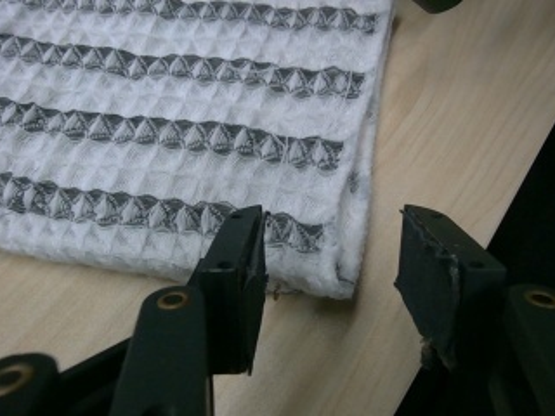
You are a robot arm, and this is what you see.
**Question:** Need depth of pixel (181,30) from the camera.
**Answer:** 17.5 cm

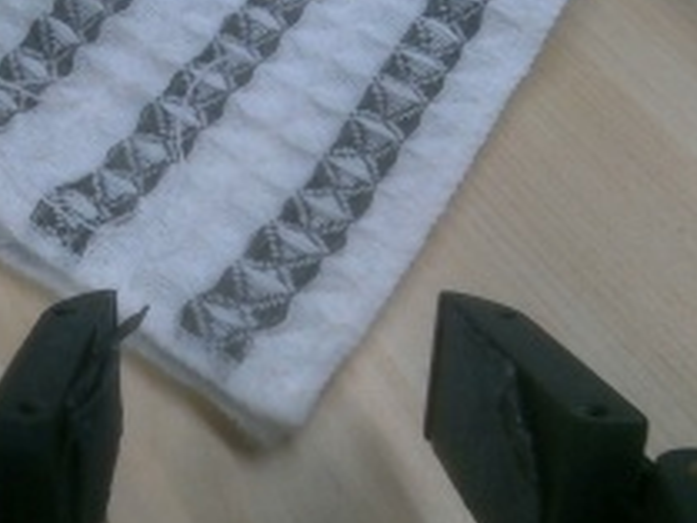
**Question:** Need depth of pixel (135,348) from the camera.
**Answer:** 12.3 cm

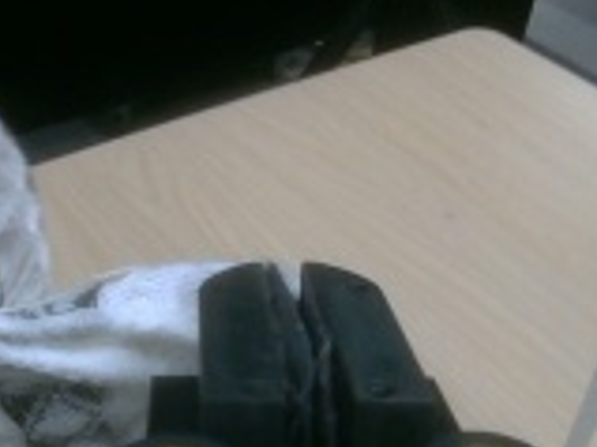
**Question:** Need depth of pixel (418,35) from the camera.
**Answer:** 165.7 cm

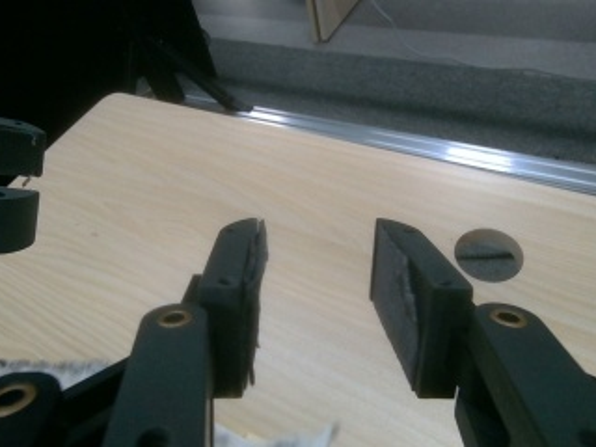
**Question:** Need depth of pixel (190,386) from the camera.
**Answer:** 5.3 cm

